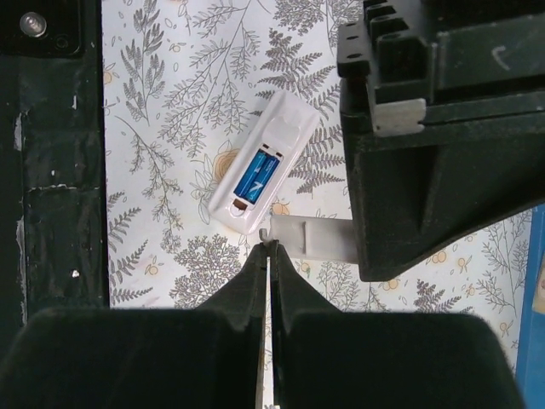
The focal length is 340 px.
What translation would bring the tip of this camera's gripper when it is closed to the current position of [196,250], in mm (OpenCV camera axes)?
(-68, 19, 156)

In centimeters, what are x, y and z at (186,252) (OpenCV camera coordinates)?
(-7.9, 4.0, 30.4)

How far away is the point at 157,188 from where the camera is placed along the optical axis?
299 millimetres

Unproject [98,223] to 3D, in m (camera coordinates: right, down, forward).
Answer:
(-0.154, 0.014, 0.294)

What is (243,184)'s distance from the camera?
290mm

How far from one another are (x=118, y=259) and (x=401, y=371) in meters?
0.305

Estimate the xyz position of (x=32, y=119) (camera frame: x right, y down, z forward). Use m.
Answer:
(-0.206, -0.076, 0.284)

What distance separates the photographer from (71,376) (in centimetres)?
3.0

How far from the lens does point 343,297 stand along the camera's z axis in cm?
32.8

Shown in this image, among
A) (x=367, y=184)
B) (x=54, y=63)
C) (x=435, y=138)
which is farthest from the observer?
(x=54, y=63)

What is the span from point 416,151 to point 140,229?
0.863ft

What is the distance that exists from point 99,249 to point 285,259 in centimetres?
23.6

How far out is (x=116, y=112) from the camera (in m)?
0.292

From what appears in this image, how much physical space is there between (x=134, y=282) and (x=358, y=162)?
267 millimetres

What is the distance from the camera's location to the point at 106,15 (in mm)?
289

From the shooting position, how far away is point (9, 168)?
279 mm

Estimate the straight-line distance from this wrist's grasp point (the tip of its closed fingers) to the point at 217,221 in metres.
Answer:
0.166

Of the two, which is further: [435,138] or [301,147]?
[301,147]

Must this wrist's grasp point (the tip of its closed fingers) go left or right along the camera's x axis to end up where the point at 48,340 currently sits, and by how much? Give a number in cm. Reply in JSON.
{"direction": "left", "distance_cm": 2.0}

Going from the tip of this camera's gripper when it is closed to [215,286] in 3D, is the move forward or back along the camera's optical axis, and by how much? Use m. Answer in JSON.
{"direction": "forward", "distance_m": 0.159}

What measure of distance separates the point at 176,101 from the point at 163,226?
0.112 meters

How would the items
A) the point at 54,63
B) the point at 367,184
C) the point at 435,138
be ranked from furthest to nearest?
the point at 54,63, the point at 367,184, the point at 435,138

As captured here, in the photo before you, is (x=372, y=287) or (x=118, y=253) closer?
(x=118, y=253)

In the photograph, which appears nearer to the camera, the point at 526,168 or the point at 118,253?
the point at 526,168

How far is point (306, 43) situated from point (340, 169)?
0.411 ft

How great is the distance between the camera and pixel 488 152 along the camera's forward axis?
88 mm

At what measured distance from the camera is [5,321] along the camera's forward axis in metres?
0.281
